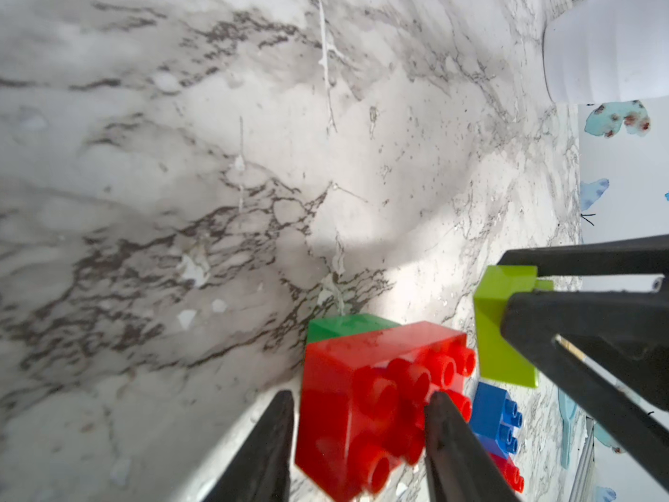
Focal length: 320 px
Operator: How far is the lime green brick at <505, 366> laterally from where the fingertips are? A rough figure will do.
Robot: That's 5 cm to the right.
